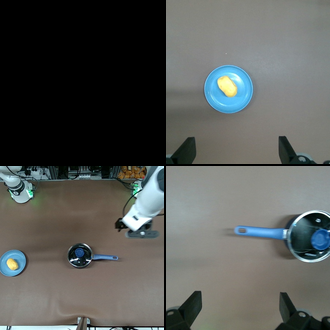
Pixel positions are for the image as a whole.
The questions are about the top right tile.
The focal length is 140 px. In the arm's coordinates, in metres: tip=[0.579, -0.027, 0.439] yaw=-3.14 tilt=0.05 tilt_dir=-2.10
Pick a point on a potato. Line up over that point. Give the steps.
Potato: pixel (227, 87)
Going straight down, the gripper lands at: (240, 94)
Gap right in the image ≈ -0.050 m
Gap up in the image ≈ 0.033 m
Image right, in the arm's axes = (cos(yaw), sin(yaw)) = (cos(-3.14), sin(-3.14)) = (-1.000, -0.002)
Image up, in the arm's axes = (-sin(yaw), cos(yaw)) = (0.002, -1.000)
Move = gap right * image right + gap up * image up = -0.050 * (-1.000, -0.002) + 0.033 * (0.002, -1.000) = (0.050, -0.033) m
Goal = tip + move = (0.579, -0.027) + (0.050, -0.033) = (0.629, -0.060) m
Distance to move = sqrt(0.050^2 + (-0.033)^2) = 0.060 m
Lined up to begin with (within 0.02 m)? 0.060 >= 0.02, so no
